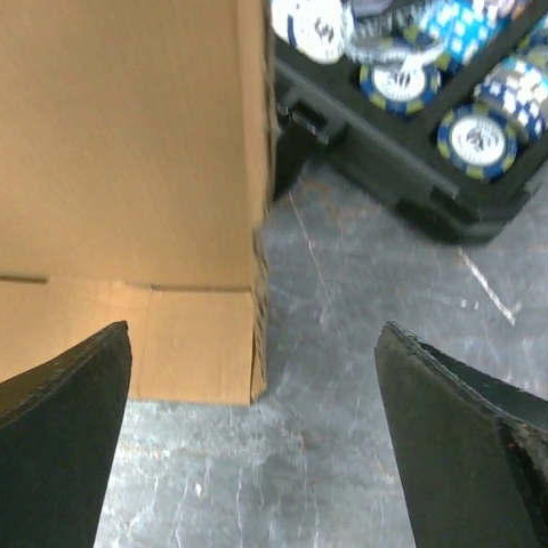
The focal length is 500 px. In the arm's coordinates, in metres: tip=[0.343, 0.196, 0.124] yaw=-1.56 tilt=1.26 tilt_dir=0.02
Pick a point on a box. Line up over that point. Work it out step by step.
Box: at (23, 139)
Where the gripper would land: (260, 388)
Gap right in the image: about -0.076 m
Gap up in the image: about 0.062 m
Image right, in the arm's axes = (cos(yaw), sin(yaw)) = (cos(-1.56), sin(-1.56)) = (0.011, -1.000)
Image up, in the arm's axes = (-sin(yaw), cos(yaw)) = (1.000, 0.011)
Move = gap right * image right + gap up * image up = -0.076 * (0.011, -1.000) + 0.062 * (1.000, 0.011) = (0.061, 0.077) m
Goal = tip + move = (0.343, 0.196) + (0.061, 0.077) = (0.404, 0.273) m
Length of the move = sqrt(0.061^2 + 0.077^2) = 0.098 m
Lined up already (within 0.02 m)? 0.098 >= 0.02, so no
